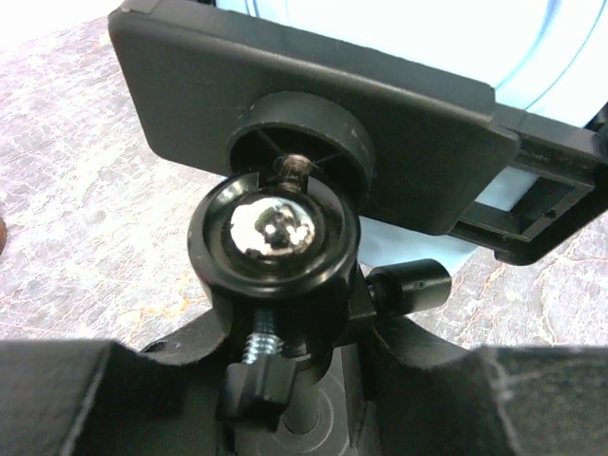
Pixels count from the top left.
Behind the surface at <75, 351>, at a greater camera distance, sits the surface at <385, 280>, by 53 mm.
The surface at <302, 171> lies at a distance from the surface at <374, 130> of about 16 mm.
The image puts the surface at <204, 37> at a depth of 65 mm.
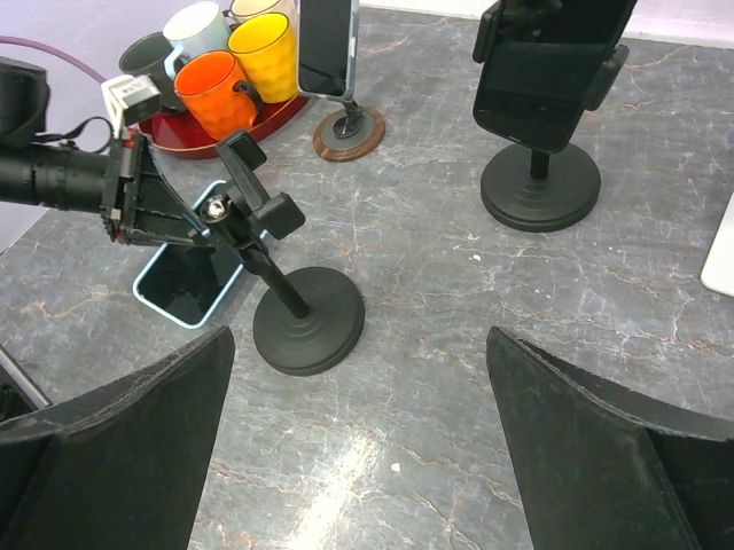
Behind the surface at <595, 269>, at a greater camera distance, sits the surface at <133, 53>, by 255 mm.
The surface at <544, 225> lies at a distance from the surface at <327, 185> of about 248 mm.
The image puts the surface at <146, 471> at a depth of 92 mm.
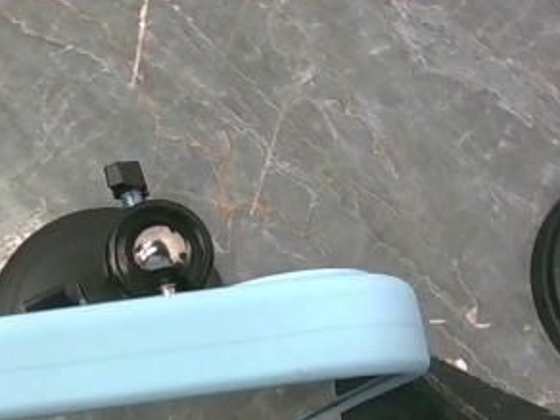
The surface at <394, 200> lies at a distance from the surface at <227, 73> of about 105 mm.
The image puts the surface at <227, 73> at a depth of 387 mm.
